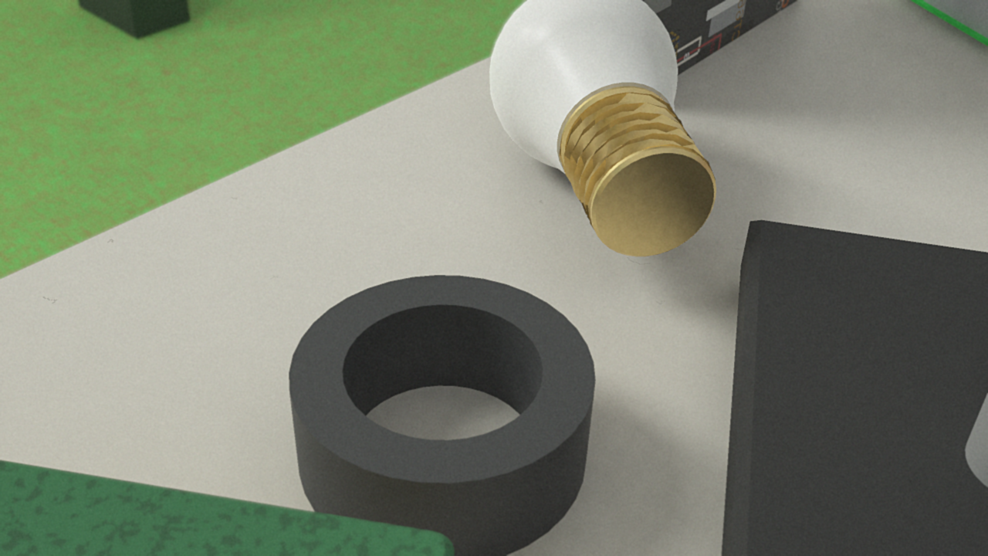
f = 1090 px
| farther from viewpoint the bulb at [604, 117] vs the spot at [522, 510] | The bulb at [604, 117]. |
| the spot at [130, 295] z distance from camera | 22 cm. |
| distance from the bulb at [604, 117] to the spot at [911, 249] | 6 cm. |
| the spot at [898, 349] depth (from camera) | 18 cm. |
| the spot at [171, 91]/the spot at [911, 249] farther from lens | The spot at [171, 91]. |
